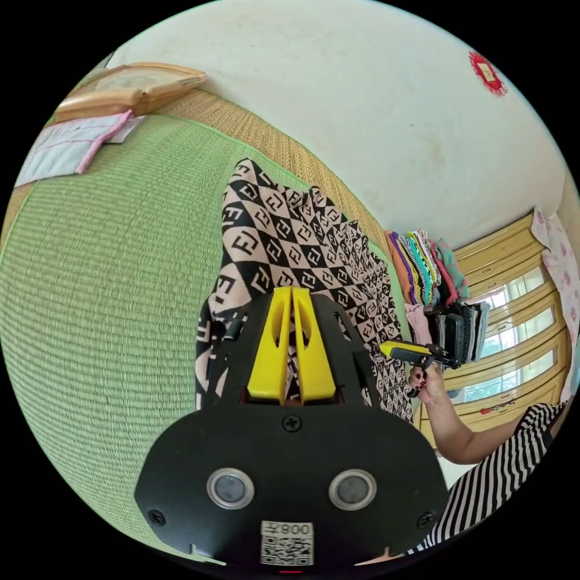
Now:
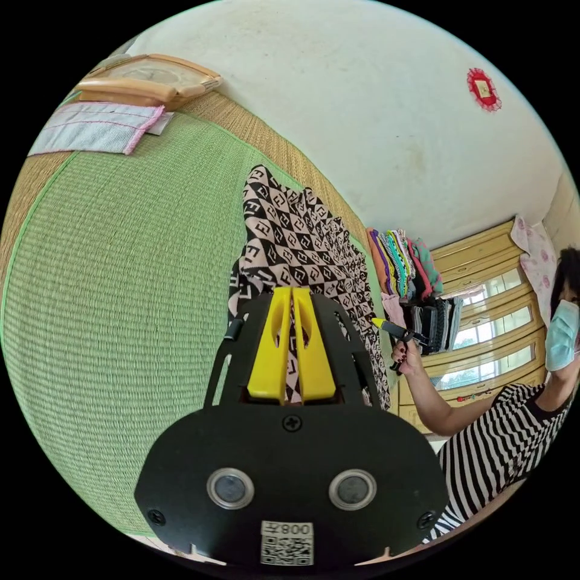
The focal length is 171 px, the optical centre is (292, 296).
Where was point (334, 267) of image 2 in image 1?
[352, 287]
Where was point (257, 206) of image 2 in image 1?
[238, 211]
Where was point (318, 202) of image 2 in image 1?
[329, 204]
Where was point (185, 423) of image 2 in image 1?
on the gripper
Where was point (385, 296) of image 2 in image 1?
[409, 307]
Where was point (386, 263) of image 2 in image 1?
[409, 270]
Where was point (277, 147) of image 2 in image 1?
[276, 143]
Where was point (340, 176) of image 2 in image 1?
[353, 174]
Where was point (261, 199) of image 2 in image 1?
[245, 201]
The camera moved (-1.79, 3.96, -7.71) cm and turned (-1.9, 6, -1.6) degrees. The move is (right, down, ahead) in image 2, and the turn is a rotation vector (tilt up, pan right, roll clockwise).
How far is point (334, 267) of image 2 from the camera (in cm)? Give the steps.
Same point in image 1: (352, 287)
Lens distortion: small
Corrected for the turn = (352, 287) rotated by (1.9, -6, 1.6) degrees = (333, 283)
Shift in y = 283 - 267 = 16 px
Pixels from centre = 283 - 296 = -13 px
Depth = (focal length * move down - pixels from centre * move ahead) / shift = (171 * 3.96 - (-13) * (-7.71)) / 16 = (677.16 - 100.23) / 16 = 576.93 / 16 = 36.1 cm
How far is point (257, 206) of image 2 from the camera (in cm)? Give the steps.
Same point in image 1: (238, 211)
Lens distortion: too large to triangulate
Estimated depth: about 21.9 cm
